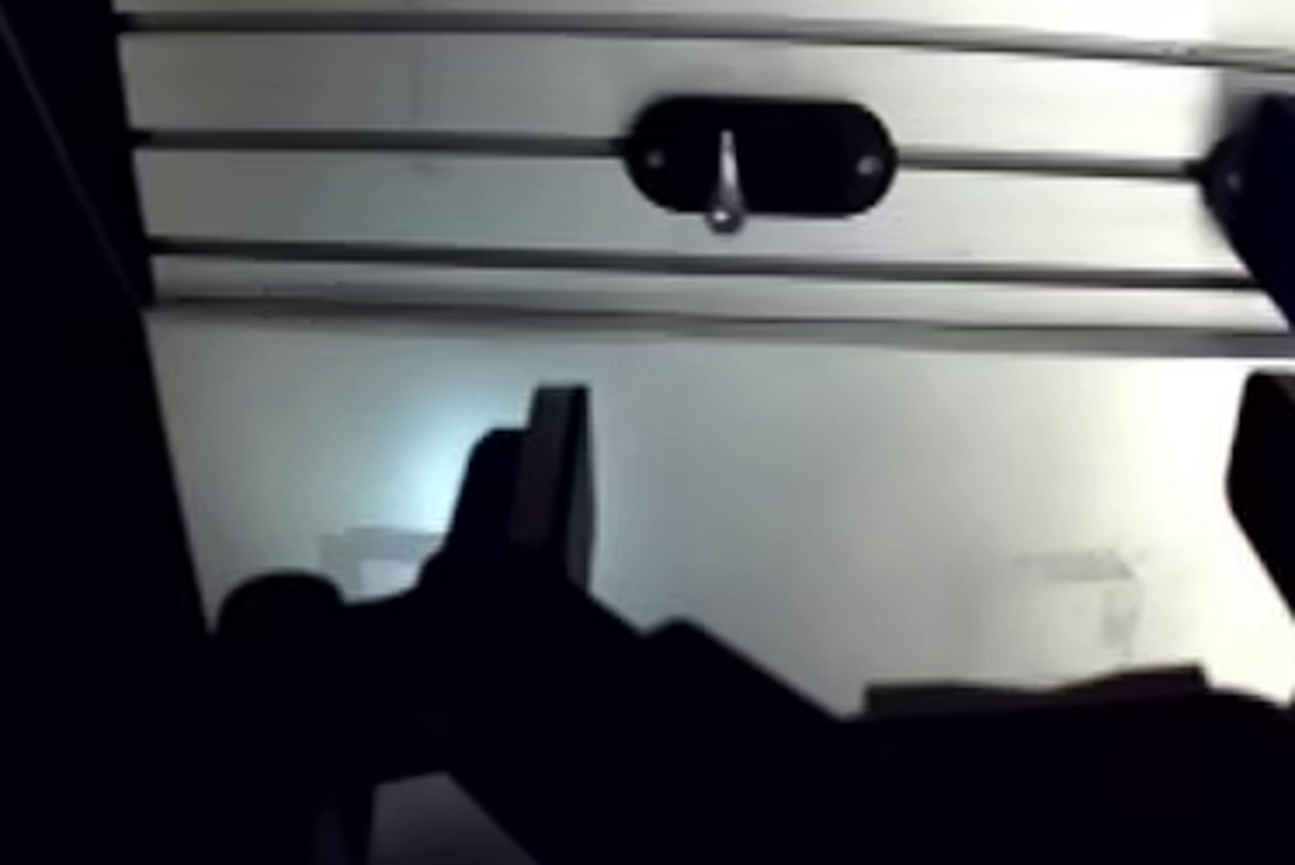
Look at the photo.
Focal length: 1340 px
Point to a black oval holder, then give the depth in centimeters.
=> (762,158), 50.8 cm
